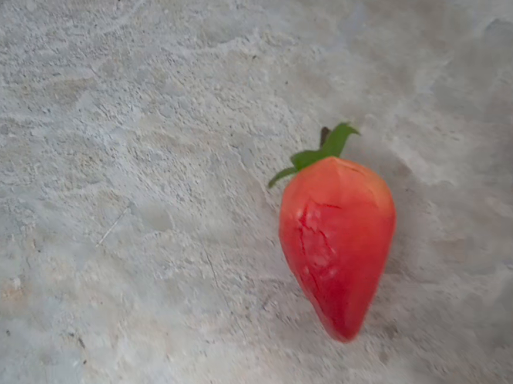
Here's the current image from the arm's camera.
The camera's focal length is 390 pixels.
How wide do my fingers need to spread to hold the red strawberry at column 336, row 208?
48 millimeters
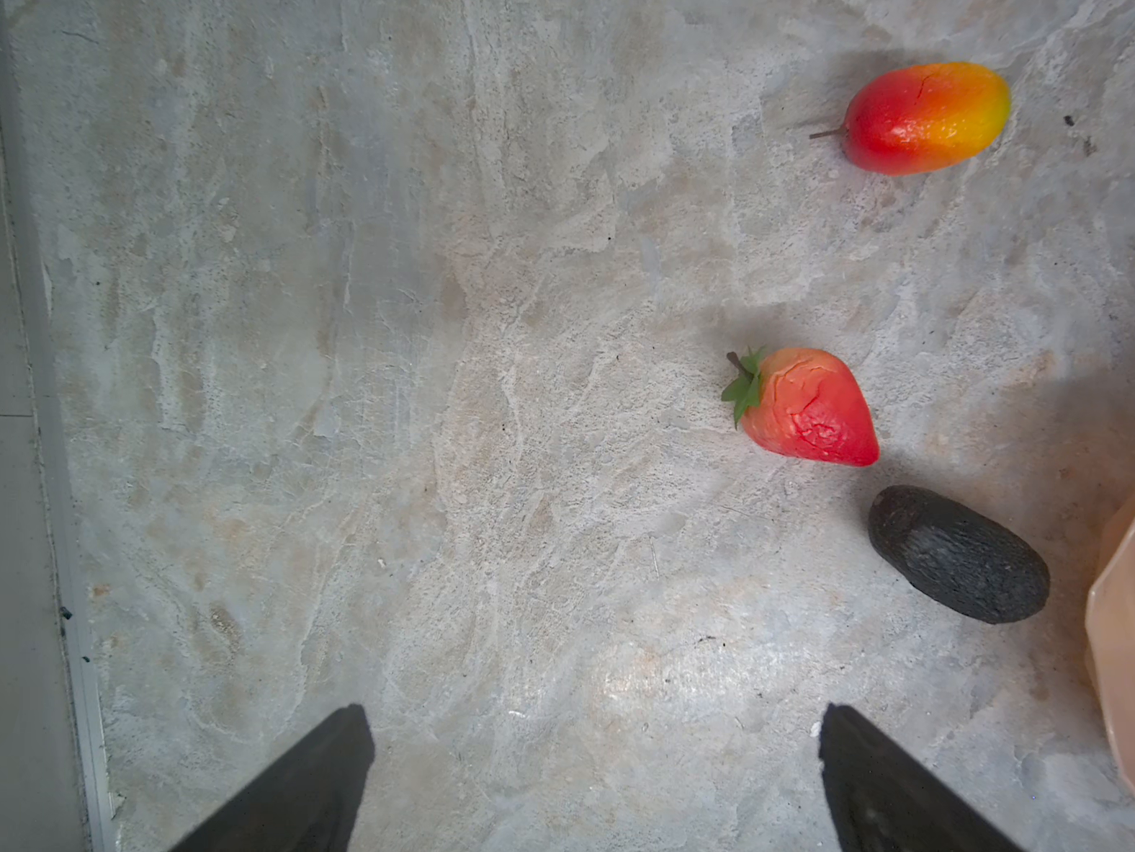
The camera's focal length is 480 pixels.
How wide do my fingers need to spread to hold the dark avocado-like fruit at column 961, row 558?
47 millimeters
